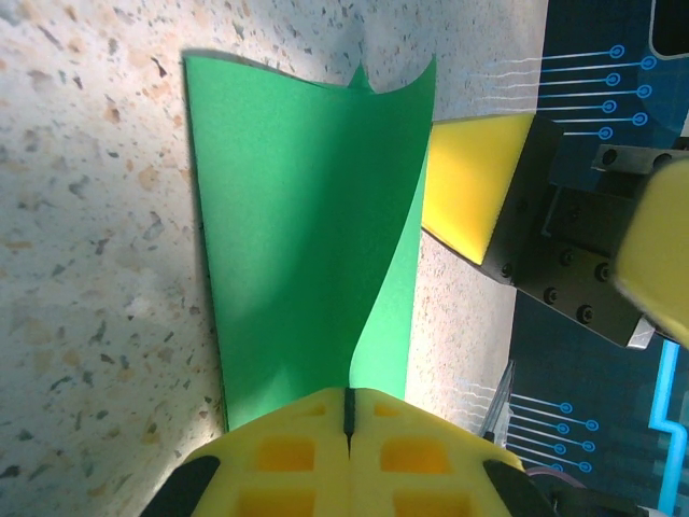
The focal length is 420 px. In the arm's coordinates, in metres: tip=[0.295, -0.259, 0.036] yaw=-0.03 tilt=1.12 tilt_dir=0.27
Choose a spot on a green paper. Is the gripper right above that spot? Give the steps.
Green paper: pixel (291, 237)
Going straight down, the gripper lands at: (272, 389)
Error right in the picture ≈ 0.010 m
Error up in the picture ≈ 0.036 m
Picture right, in the arm's axes = (cos(yaw), sin(yaw)) = (cos(-0.03), sin(-0.03)) = (1.000, -0.030)
Picture up, in the arm's axes = (-sin(yaw), cos(yaw)) = (0.030, 1.000)
Move = error right × picture right + error up × picture up = 0.010 × (1.000, -0.030) + 0.036 × (0.030, 1.000) = (0.011, 0.036) m
Target = tip + move = (0.295, -0.259) + (0.011, 0.036) = (0.306, -0.223) m
Distance to move = √(0.011² + 0.036²) = 0.038 m
Lined up (within 0.02 m)? 0.038 ≥ 0.02, so no
